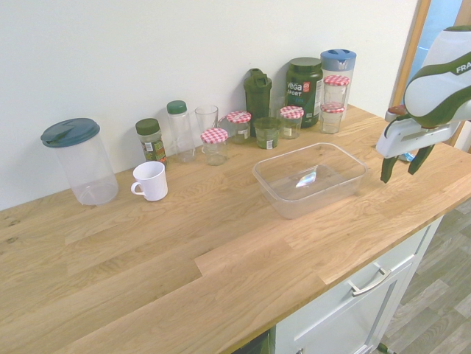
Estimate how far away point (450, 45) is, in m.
0.50
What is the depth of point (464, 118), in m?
0.47
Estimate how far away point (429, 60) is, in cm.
54.1
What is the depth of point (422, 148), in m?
0.70
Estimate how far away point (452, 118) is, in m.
0.46
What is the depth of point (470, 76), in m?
0.40
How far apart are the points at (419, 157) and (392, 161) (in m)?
0.10
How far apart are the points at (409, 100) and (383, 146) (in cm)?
15.4
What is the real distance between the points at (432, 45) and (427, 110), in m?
0.17
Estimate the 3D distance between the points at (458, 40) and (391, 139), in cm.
19.9
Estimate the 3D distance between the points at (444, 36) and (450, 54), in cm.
3.5
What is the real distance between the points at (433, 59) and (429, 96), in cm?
13.4
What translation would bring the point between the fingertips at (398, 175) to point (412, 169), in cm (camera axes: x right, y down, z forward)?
3.8, -1.7, 0.4
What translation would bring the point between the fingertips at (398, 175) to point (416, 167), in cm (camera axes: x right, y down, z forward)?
4.0, -2.2, -0.9
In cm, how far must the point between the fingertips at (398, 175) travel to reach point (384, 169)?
6.2
